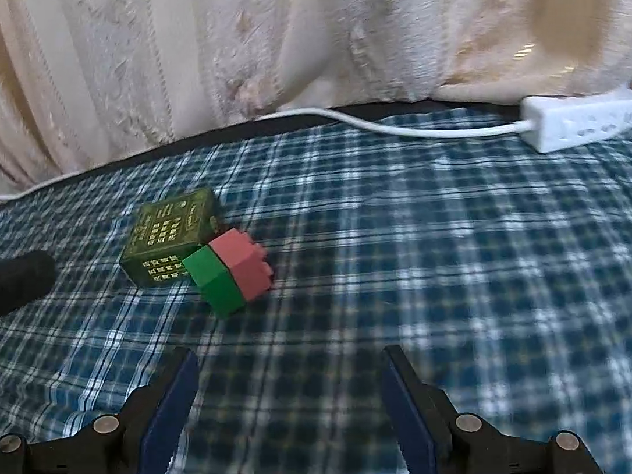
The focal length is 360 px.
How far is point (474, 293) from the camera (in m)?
0.182
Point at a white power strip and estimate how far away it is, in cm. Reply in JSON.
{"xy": [560, 121], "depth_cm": 23.0}
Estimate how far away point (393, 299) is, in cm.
19.5
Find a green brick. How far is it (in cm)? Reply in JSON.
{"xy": [208, 271], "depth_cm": 20.4}
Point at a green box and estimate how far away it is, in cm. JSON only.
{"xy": [169, 229], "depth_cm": 24.4}
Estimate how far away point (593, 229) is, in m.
0.180
